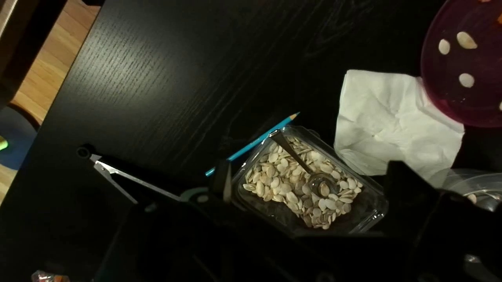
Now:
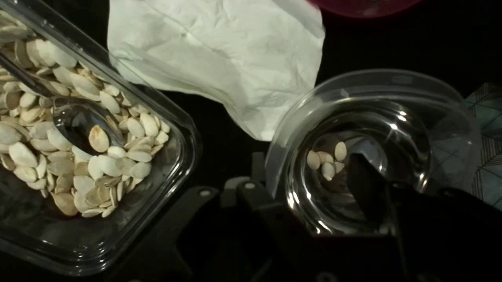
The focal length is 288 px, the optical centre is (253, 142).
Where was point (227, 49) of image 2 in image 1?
[398, 143]
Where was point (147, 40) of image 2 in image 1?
[354, 141]
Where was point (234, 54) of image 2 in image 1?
[402, 145]
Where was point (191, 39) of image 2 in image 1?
[377, 138]
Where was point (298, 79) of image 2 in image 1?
[443, 157]
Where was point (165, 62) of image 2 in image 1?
[362, 151]
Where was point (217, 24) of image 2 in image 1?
[394, 130]
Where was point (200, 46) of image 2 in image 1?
[382, 142]
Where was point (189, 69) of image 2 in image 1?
[375, 154]
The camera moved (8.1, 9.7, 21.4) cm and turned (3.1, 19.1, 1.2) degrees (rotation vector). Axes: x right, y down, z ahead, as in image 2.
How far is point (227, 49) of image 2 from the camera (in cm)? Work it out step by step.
In image 1: (398, 143)
Lens distortion: small
Without the rotation = (398, 143) rotated by (-3.1, -19.1, -1.2) degrees = (292, 156)
Parallax in y = 156 - 49 = 107 px
Pixels from centre = 156 - 142 = 14 px
Depth = (focal length * move down - pixels from centre * move ahead) / parallax = (288 * 9.7 - 14 * 21.4) / 107 = (2793.6 - 299.6) / 107 = 2494 / 107 = 23.3 cm
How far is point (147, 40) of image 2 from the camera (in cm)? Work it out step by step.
In image 1: (354, 141)
Lens distortion: small
Without the rotation = (354, 141) rotated by (-3.1, -19.1, -1.2) degrees = (254, 155)
Parallax in y = 155 - 40 = 115 px
Pixels from centre = 155 - 142 = 13 px
Depth = (focal length * move down - pixels from centre * move ahead) / parallax = (288 * 9.7 - 13 * 21.4) / 115 = (2793.6 - 278.2) / 115 = 2515.4 / 115 = 21.9 cm
